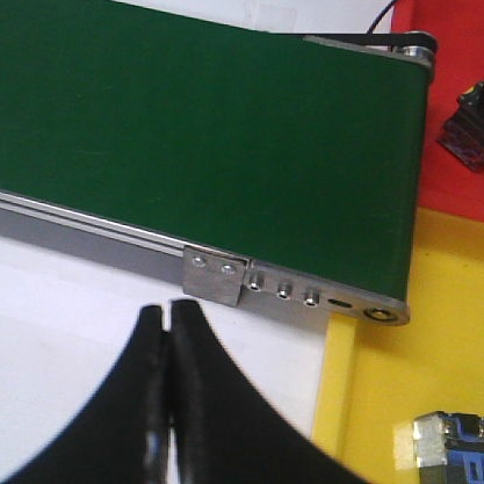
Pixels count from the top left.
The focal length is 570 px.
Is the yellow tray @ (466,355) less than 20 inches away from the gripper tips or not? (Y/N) Y
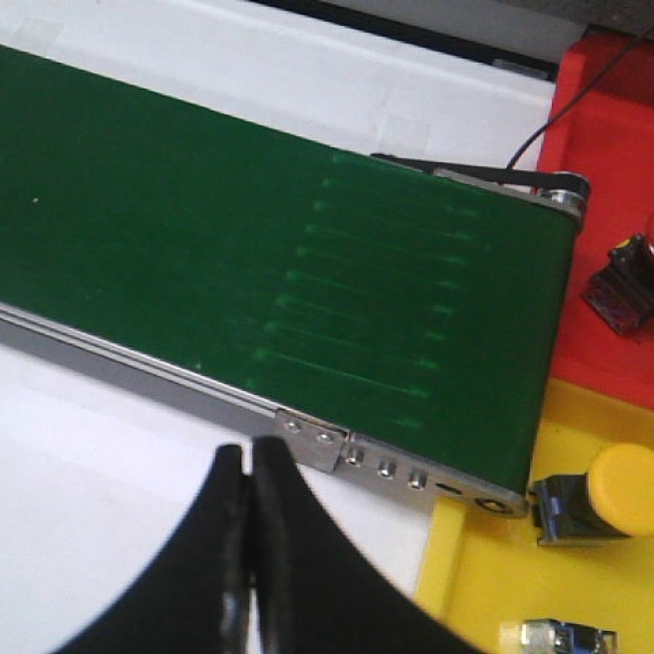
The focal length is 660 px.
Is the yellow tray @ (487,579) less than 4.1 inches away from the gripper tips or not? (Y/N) N
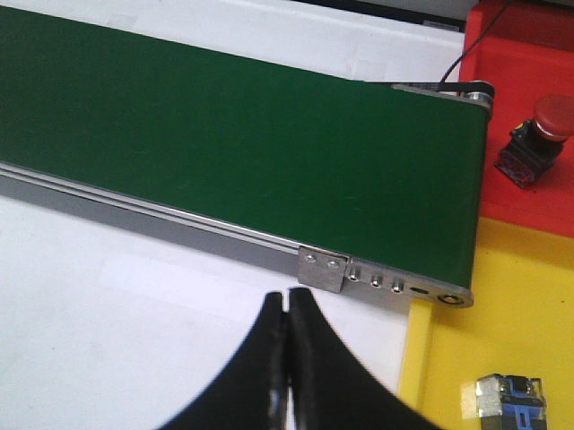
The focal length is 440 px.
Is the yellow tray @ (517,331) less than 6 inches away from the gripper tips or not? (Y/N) N
